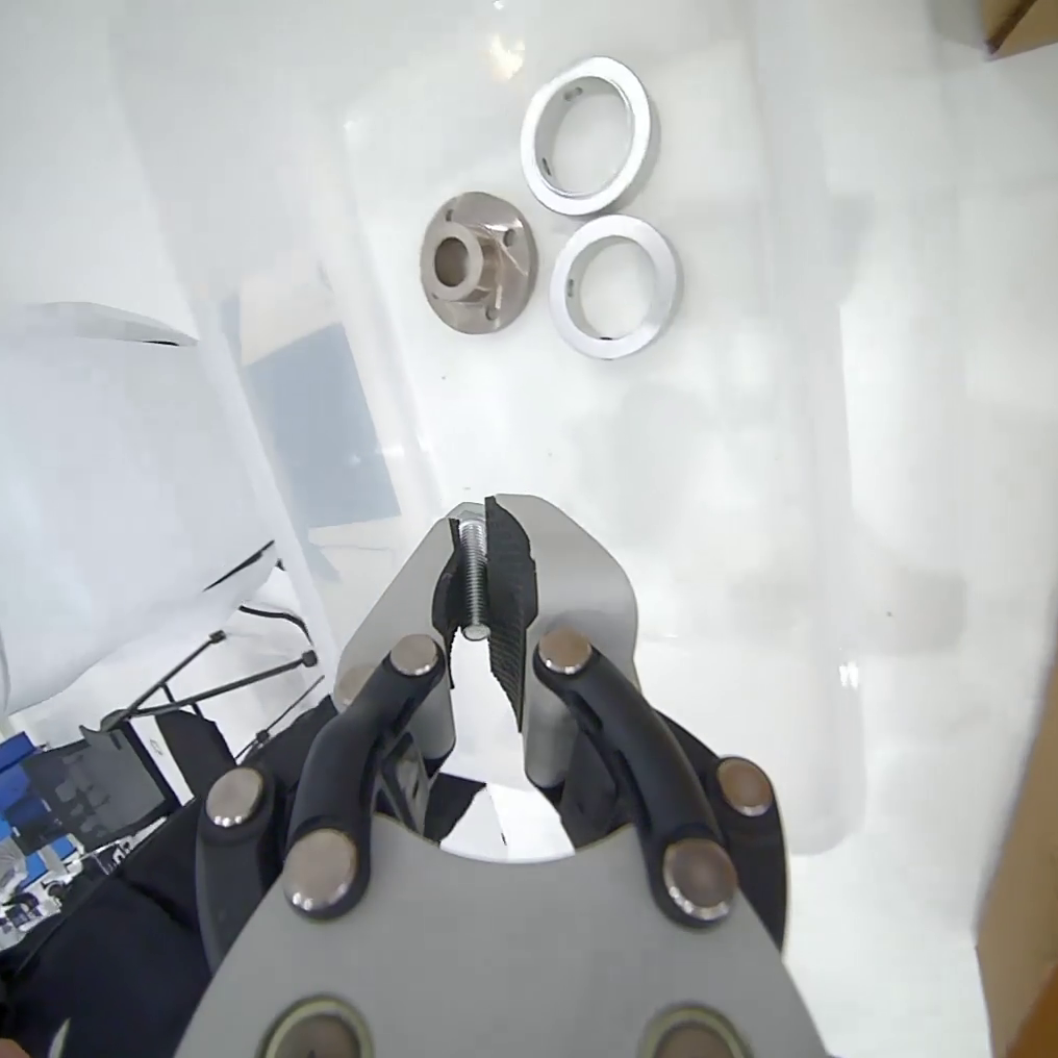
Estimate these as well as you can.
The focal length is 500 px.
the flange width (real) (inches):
2
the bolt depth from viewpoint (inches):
5
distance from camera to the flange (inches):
8
